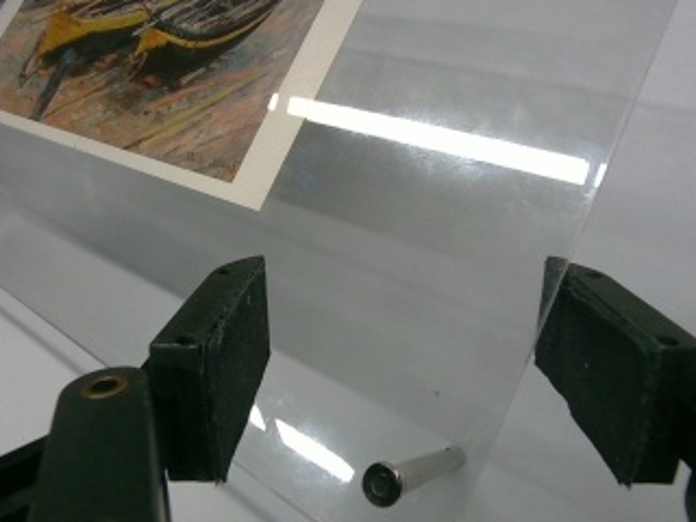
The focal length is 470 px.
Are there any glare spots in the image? Yes, bright white strips of light reflect off the clear panel.
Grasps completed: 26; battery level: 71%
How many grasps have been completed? 26 grasps.
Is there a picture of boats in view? Yes, at the top left.
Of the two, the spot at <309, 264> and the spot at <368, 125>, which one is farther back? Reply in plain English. Measured from the camera, the farther of the spot at <309, 264> and the spot at <368, 125> is the spot at <368, 125>.
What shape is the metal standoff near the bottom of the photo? A cylinder.
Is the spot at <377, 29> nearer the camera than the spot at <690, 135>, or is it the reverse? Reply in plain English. When the spot at <377, 29> and the spot at <690, 135> are compared by distance to the camera, the closer is the spot at <690, 135>.
